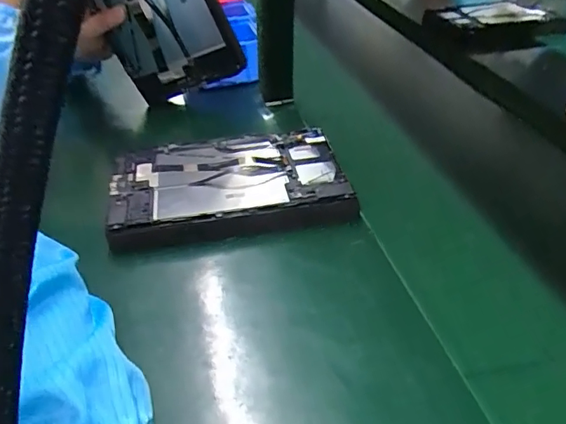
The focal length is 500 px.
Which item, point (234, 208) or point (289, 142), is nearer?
point (234, 208)

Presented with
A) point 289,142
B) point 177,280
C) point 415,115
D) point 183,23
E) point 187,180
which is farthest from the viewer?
point 415,115

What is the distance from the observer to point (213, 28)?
2.120 feet

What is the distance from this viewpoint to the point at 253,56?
28.86 inches

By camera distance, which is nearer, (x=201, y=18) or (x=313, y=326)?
(x=313, y=326)

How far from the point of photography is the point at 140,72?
69.2 cm

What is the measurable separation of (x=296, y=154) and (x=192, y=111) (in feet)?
0.857

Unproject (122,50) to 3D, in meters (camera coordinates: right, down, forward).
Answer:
(-0.215, -0.217, 0.670)

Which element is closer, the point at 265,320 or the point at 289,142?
the point at 265,320

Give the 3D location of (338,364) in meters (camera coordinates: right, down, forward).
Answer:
(0.041, 0.113, 0.369)

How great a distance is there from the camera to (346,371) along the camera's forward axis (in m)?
0.364

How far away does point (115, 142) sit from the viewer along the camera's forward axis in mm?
733

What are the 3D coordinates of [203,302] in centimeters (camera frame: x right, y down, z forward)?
(-6.7, 7.6, 41.9)

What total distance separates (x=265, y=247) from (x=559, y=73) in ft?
3.748

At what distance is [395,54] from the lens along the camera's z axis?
0.983 meters

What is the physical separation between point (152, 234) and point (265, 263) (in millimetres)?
113

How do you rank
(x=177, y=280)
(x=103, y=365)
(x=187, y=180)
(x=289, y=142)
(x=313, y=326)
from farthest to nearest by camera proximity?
(x=289, y=142) → (x=187, y=180) → (x=177, y=280) → (x=313, y=326) → (x=103, y=365)

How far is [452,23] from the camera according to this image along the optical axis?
975 mm

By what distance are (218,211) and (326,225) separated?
0.107 meters

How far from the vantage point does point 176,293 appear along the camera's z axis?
0.432 metres

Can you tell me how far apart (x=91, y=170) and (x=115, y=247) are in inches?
13.17

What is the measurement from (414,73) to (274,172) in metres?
0.531

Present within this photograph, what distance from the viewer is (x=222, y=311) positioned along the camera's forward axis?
41.3cm
